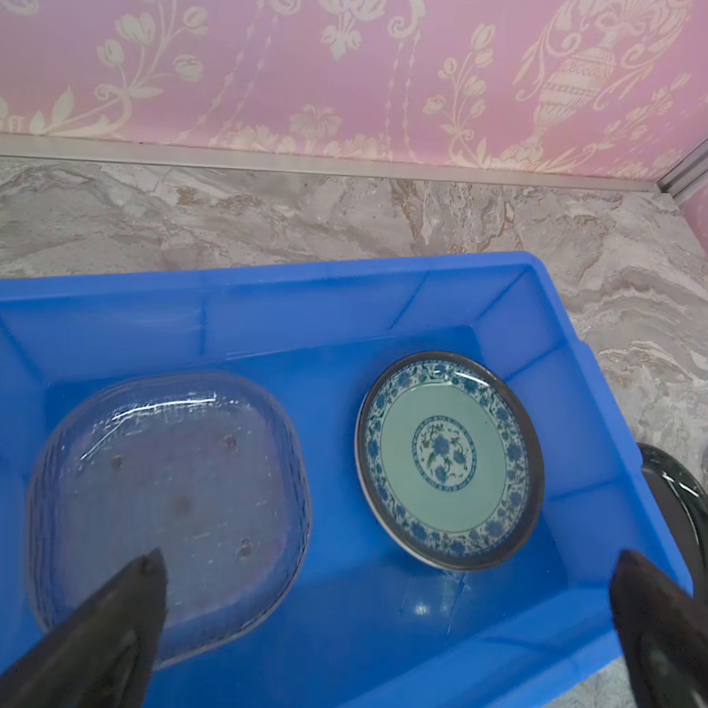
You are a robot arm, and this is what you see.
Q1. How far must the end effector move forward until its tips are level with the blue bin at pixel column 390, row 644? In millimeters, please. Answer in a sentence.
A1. That'd be 109 mm.

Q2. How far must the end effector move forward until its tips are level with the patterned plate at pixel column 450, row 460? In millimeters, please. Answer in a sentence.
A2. That'd be 203 mm.

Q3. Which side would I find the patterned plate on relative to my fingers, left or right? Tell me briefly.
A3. My answer: right.

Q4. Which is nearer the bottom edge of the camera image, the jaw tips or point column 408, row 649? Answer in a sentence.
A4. Point column 408, row 649 is nearer the bottom of the camera image than the jaw tips.

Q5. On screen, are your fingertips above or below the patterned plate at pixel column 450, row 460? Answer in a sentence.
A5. The fingertips appear below the patterned plate at pixel column 450, row 460 in the camera image.

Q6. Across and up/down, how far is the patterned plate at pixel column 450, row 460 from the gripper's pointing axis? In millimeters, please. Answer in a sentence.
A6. Shift 47 mm right and 162 mm down.

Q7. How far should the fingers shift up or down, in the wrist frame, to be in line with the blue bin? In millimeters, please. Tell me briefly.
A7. Roughly 218 mm down.

